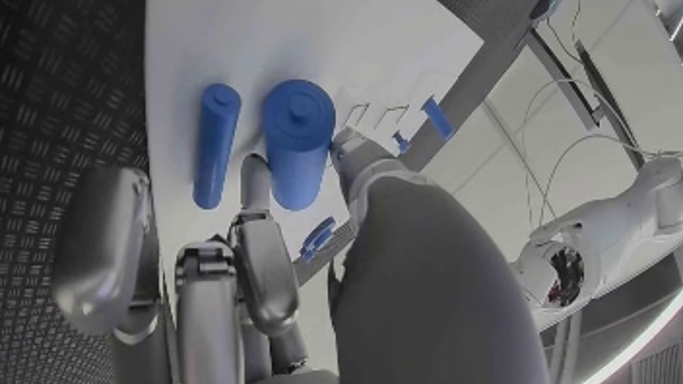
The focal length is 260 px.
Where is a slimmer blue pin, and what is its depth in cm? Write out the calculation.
Position in the image: (216, 142)
Edges: (208, 209), (222, 83)
Span in pixels = √((222 − 208)² + (209 − 83)²) = 127 px
True span ≈ 4.7 cm
Depth = focal length × true span ÷ span in pixels = 260 × 4.7 ÷ 127 = 9.6 cm
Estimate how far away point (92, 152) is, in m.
0.072
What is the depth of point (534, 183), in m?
1.283
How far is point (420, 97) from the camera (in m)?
0.264
